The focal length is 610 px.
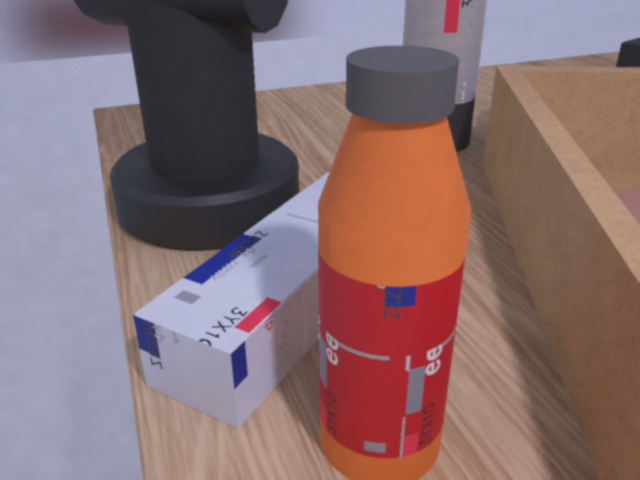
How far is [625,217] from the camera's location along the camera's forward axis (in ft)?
0.753

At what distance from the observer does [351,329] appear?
0.606 ft

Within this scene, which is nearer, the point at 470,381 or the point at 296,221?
the point at 470,381

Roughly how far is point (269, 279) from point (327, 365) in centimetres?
6.6

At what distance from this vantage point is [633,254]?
20.6cm

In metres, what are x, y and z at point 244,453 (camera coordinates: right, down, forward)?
(-0.028, 0.080, 0.228)

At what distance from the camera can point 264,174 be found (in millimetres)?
365

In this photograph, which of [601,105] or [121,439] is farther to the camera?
[121,439]

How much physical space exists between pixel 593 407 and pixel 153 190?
0.247 meters

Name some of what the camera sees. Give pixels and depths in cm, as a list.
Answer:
- bottle (390,265): 16.9 cm

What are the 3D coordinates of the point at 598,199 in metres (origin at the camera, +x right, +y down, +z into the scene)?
(0.111, -0.016, 0.243)

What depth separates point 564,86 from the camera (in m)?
0.415

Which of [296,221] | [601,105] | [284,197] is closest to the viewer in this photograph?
[296,221]

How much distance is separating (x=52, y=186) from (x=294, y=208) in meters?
2.349

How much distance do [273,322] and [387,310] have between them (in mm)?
77

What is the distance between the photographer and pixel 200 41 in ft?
1.046

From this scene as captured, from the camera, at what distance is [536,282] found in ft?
1.006

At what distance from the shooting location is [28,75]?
12.659ft
